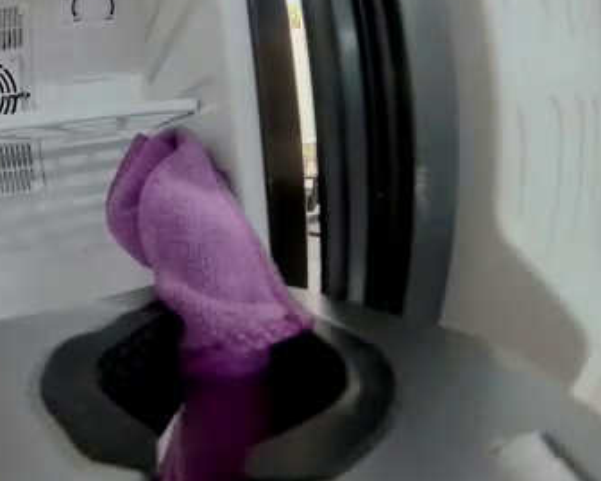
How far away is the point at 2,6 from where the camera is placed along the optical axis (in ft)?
0.289

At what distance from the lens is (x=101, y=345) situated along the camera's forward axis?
6.2 cm

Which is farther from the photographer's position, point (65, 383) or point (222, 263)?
point (222, 263)

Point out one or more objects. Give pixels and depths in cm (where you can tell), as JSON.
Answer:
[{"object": "cloth", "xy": [181, 238], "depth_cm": 8.8}, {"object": "door", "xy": [485, 58]}]

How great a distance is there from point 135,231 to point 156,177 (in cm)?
2.4

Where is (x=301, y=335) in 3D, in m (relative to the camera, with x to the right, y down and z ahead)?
(0.001, 0.030, 0.089)

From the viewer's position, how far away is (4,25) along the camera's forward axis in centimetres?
9.9

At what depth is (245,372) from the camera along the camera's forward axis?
9.2 cm

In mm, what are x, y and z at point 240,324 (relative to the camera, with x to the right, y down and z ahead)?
(-18, 27, 88)

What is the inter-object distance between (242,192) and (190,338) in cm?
5.6

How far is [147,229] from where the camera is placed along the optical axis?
0.294ft

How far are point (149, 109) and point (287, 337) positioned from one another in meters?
0.102

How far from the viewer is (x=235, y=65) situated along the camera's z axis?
81 mm

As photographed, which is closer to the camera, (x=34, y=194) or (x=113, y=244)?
(x=34, y=194)

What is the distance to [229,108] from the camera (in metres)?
0.087

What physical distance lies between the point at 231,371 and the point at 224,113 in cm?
9.3

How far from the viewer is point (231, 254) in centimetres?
9.0

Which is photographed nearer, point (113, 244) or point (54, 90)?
point (54, 90)
